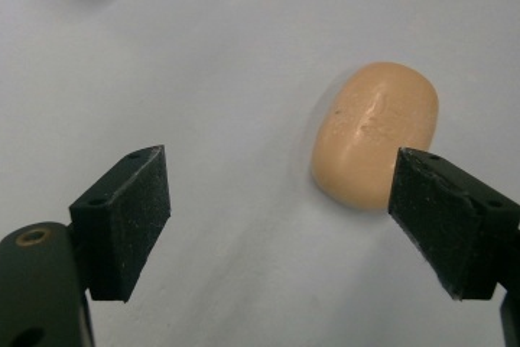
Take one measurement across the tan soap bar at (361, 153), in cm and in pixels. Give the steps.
Real size ≈ 8.6 cm
Edge pixels: (332, 197), (415, 73)
Apparent size = √((415 - 332)² + (197 - 73)²) = 149 px
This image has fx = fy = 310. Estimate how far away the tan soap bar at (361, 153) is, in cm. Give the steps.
Distance = focal length · real size / apparent size = 310 · 8.6 / 149 = 17.9 cm
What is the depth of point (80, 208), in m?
0.07
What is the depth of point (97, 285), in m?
0.07
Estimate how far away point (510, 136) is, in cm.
19.1
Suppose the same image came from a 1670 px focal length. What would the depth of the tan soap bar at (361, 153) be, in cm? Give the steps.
Distance = focal length · real size / apparent size = 1670 · 8.6 / 149 = 96.4 cm
